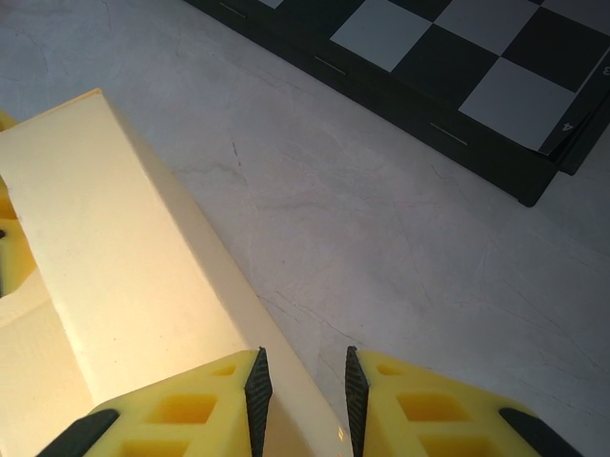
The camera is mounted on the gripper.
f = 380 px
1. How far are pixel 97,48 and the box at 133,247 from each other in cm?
About 23.5 cm.
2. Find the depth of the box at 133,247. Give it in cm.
About 11.1 cm.
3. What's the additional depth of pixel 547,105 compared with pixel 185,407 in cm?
About 10.7 cm.
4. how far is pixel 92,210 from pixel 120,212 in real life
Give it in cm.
About 0.9 cm.
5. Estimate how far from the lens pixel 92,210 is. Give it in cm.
About 11.6 cm.
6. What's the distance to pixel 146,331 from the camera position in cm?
About 10.2 cm.
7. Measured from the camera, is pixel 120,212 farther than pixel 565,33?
Nope.
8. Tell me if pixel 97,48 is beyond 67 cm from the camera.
Nope.
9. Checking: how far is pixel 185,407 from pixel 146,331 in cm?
About 3.7 cm.
